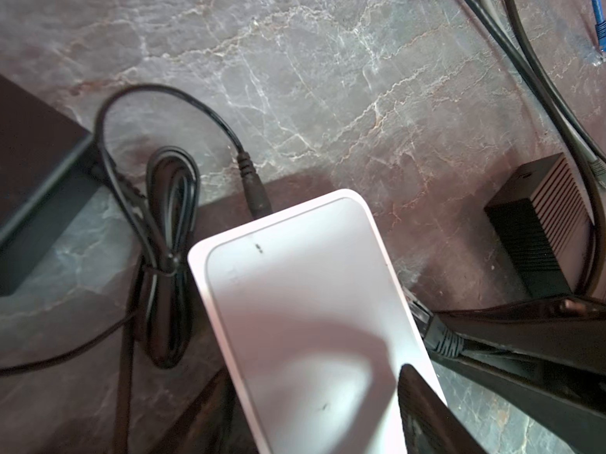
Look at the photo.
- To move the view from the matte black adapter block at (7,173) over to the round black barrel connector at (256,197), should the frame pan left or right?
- right
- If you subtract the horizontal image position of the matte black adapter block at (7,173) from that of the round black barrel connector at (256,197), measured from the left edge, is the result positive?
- yes
